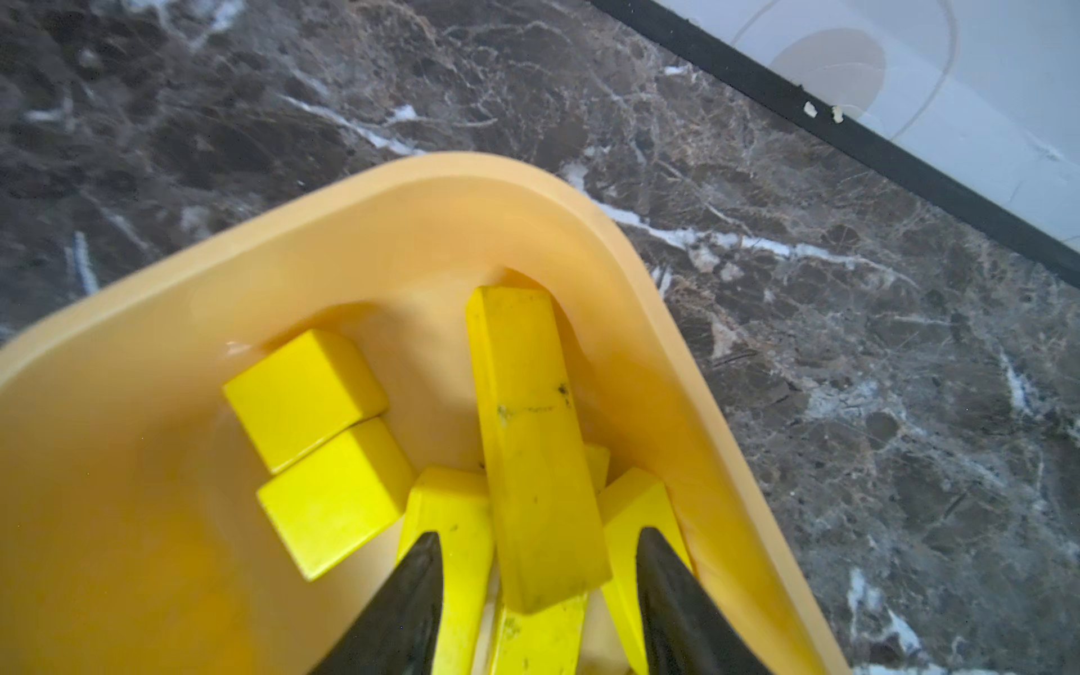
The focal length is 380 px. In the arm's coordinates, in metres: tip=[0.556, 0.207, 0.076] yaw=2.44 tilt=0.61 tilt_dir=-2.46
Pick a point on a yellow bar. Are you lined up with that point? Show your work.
Yellow bar: pixel (535, 437)
Where the gripper would land if lowered straight down: (536, 539)
Offset right in the picture ≈ 0.001 m
Offset up in the picture ≈ 0.024 m
Picture right, in the arm's axes = (cos(yaw), sin(yaw)) = (cos(2.44), sin(2.44)) = (-0.764, 0.645)
Picture up, in the arm's axes = (-sin(yaw), cos(yaw)) = (-0.645, -0.764)
Move = offset right × picture right + offset up × picture up = 0.001 × (-0.764, 0.645) + 0.024 × (-0.645, -0.764) = (-0.016, -0.018) m
Target = tip + move = (0.556, 0.207) + (-0.016, -0.018) = (0.540, 0.189) m
Distance to move = √((-0.016)² + (-0.018)²) = 0.024 m
Lined up (within 0.02 m)? 0.024 ≥ 0.02, so no
